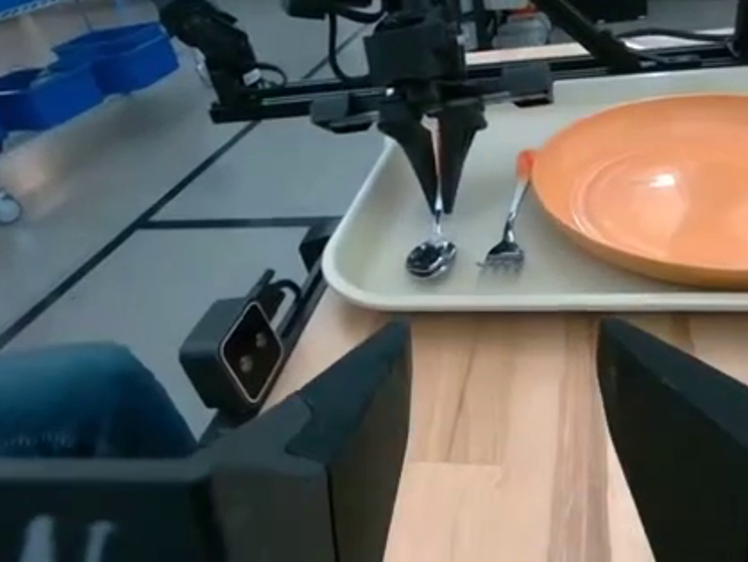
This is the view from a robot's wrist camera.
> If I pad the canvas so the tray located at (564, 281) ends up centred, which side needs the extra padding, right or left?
right
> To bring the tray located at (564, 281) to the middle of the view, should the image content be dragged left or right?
left
